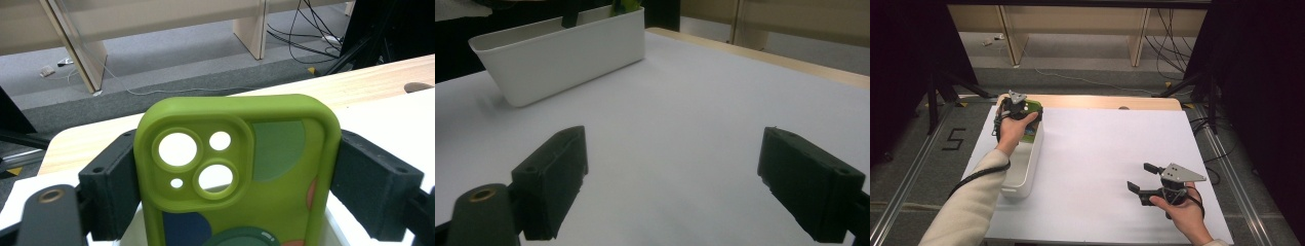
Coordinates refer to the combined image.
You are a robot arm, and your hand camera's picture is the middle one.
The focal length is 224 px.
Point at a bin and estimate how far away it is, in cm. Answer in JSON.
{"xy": [562, 51], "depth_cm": 34.0}
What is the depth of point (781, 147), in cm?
8.3
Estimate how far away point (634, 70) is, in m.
0.426
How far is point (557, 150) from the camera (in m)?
0.074
